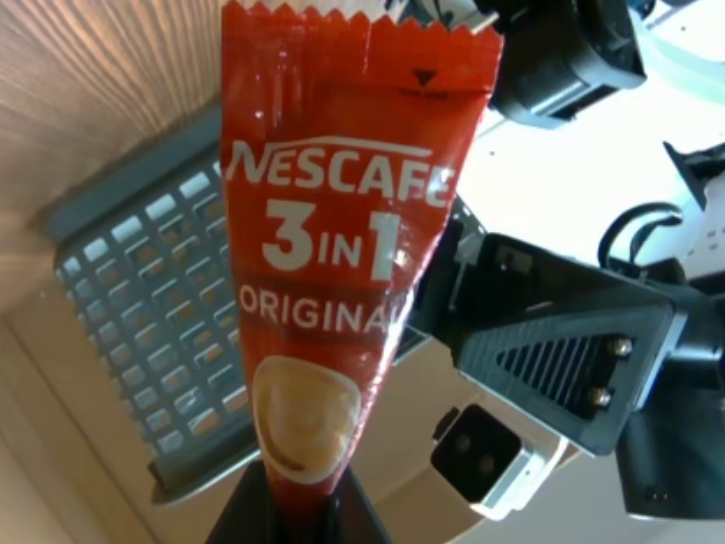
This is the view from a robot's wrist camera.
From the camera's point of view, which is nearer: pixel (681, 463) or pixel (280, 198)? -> Pixel (280, 198).
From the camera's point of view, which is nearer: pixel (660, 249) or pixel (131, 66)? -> Pixel (131, 66).
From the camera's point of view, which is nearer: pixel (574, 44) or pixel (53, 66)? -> Pixel (53, 66).
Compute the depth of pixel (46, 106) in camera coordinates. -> Approximately 30.6 cm.
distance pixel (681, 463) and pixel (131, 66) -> Approximately 36.9 cm.
